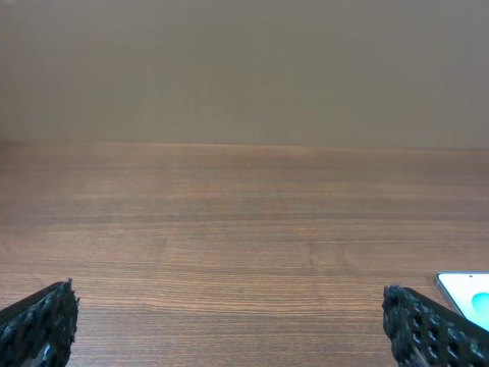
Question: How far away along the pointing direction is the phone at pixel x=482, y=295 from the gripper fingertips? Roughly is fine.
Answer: Along the tool axis, the phone at pixel x=482, y=295 sits beyond the tool tip by 16 cm.

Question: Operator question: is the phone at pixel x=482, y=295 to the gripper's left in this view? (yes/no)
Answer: no

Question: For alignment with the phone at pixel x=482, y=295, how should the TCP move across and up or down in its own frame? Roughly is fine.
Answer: The sideways and vertical offset from the gripper's axis to the phone at pixel x=482, y=295 is 23 cm to the right and 16 cm down.

